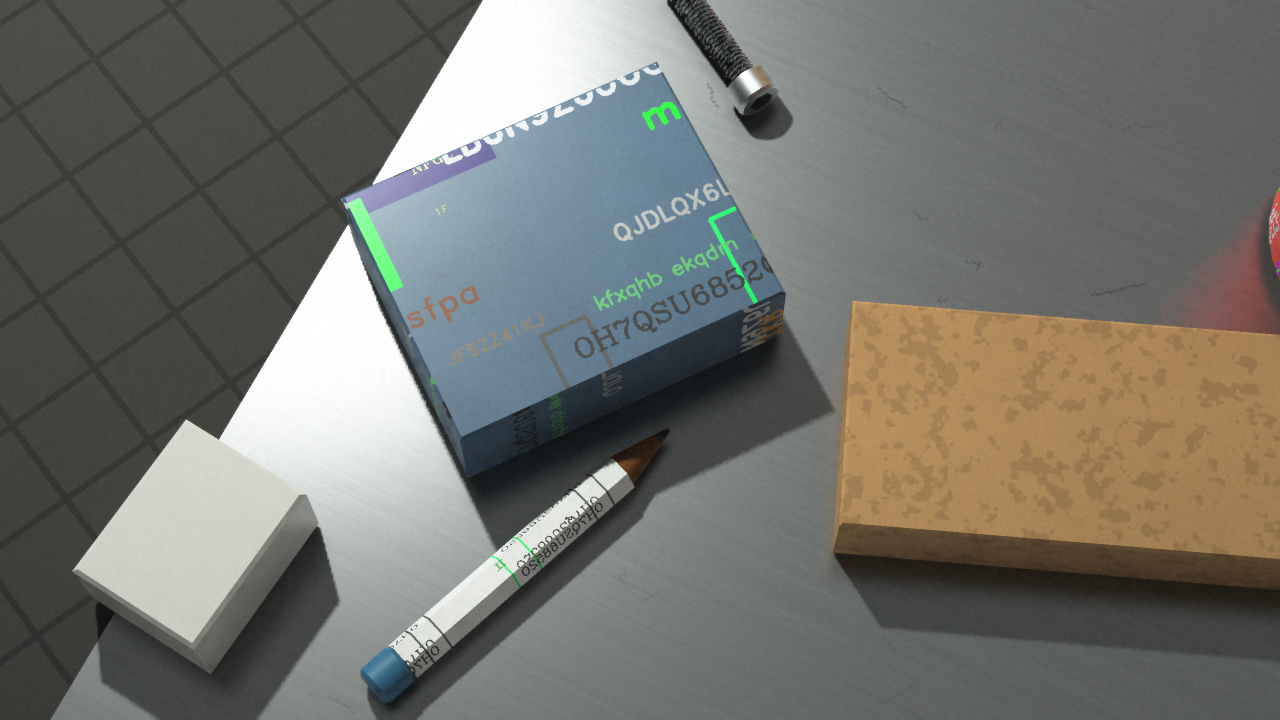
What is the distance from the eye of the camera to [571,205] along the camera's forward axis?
0.580 m

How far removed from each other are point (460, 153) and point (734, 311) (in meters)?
0.080

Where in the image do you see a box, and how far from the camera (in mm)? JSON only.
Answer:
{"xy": [564, 267], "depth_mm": 574}

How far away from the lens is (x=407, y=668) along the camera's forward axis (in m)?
0.557

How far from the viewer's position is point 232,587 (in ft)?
1.800

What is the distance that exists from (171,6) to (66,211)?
6.5 cm

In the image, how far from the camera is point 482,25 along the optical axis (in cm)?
63.1

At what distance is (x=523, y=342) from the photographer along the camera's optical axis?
56.7cm

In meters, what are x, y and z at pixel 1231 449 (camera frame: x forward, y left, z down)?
(0.562, -0.141, 0.021)

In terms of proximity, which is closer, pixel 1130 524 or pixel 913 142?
pixel 1130 524

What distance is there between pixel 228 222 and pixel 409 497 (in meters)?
0.090

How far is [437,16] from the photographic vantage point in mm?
633

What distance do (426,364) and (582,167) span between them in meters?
0.064

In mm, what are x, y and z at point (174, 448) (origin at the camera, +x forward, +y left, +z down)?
(561, 111, 21)

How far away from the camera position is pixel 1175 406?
1.856 feet

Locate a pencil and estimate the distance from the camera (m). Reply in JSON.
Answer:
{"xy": [507, 570], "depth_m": 0.565}

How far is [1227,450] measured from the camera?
0.562m
